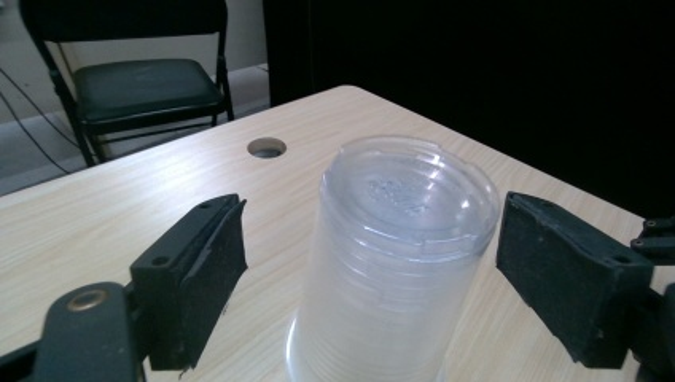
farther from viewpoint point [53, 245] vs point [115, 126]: Point [115, 126].
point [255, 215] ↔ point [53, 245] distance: 17 centimeters.
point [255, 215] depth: 35 centimeters.
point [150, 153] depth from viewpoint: 41 centimeters.
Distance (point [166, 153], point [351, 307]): 38 centimeters.
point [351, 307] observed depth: 11 centimeters.
